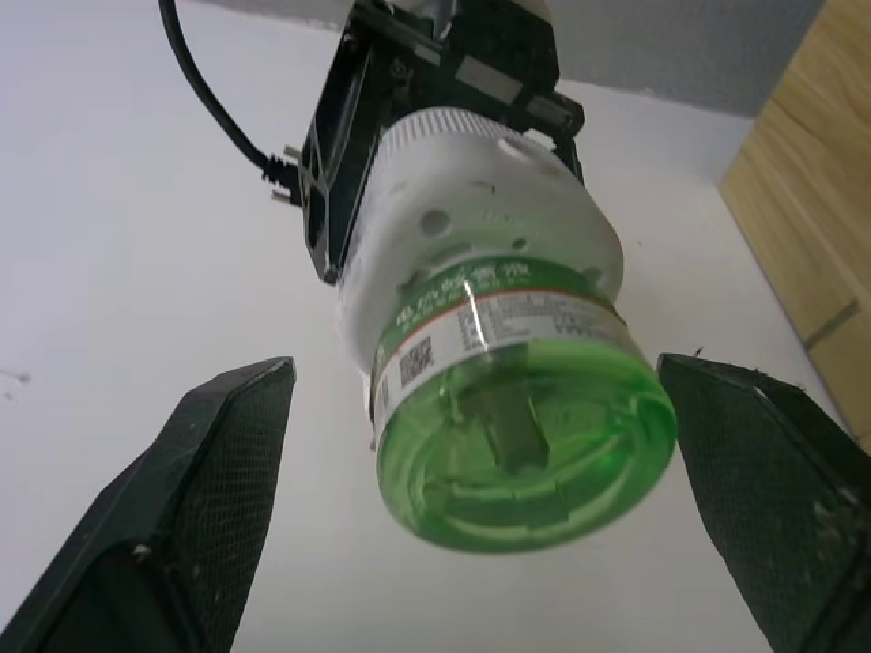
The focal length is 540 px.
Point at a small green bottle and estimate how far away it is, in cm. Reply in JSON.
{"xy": [527, 427], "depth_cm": 8.6}
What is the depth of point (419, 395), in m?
0.081
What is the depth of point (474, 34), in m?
0.151
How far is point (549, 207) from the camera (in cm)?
10.4
